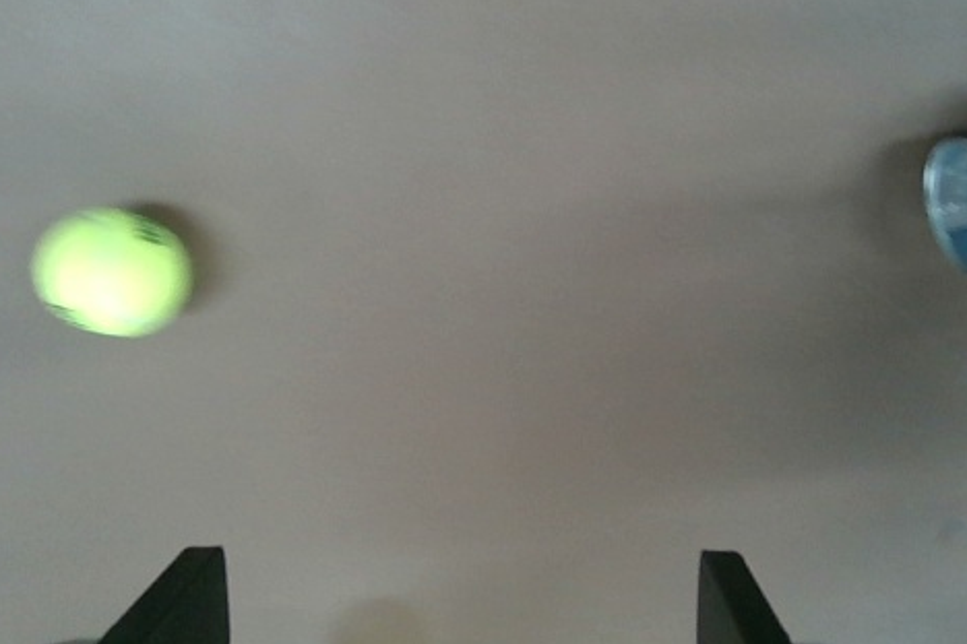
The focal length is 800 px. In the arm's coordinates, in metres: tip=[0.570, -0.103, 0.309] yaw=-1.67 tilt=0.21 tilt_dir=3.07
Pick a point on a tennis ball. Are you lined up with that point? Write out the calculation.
Tennis ball: at (114, 273)
Spot straight below the gripper: (489, 245)
Gap right in the picture ≈ -0.189 m
Gap up in the picture ≈ 0.004 m
Picture right, in the arm's axes = (cos(yaw), sin(yaw)) = (cos(-1.67), sin(-1.67)) = (-0.099, -0.995)
Picture up, in the arm's axes = (-sin(yaw), cos(yaw)) = (0.995, -0.099)
Move = gap right × picture right + gap up × picture up = -0.189 × (-0.099, -0.995) + 0.004 × (0.995, -0.099) = (0.023, 0.188) m
Goal = tip + move = (0.570, -0.103) + (0.023, 0.188) = (0.593, 0.085) m
Distance to move = √(0.023² + 0.188²) = 0.189 m
Lined up (within 0.02 m)? 0.189 ≥ 0.02, so no
